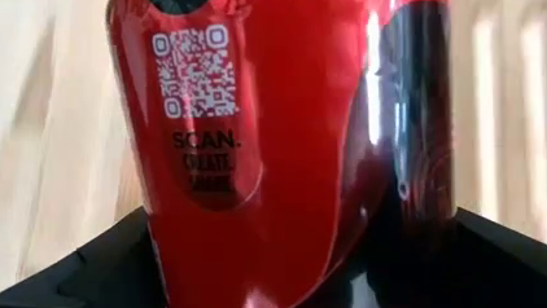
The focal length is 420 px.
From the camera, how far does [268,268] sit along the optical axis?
70 mm

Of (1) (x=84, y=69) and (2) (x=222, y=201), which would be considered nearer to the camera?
(2) (x=222, y=201)

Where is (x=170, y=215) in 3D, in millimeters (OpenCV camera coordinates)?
(-18, 11, 75)

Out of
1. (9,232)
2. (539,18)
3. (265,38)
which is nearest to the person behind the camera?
(265,38)

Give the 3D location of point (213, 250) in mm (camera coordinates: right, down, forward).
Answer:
(-10, 17, 72)

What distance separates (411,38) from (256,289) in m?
0.049

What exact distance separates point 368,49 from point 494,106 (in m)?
0.183

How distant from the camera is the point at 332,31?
0.063m

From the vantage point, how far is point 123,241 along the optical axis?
0.079 meters

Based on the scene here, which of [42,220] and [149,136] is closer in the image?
[149,136]

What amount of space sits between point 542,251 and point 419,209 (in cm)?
2.5

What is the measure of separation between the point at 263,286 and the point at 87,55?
39.3 cm

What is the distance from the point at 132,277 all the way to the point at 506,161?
199 millimetres

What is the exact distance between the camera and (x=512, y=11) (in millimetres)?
226

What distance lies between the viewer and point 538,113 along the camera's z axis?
0.216 metres

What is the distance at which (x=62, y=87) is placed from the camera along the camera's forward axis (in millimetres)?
395

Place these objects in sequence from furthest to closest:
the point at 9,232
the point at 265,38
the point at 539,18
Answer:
the point at 9,232 → the point at 539,18 → the point at 265,38

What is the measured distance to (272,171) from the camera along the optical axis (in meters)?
0.067

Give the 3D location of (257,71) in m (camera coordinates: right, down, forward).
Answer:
(-0.002, -0.013, 0.064)

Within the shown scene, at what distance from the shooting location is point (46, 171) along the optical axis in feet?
1.247

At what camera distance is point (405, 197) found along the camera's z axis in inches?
2.79

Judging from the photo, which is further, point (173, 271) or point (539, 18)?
point (539, 18)
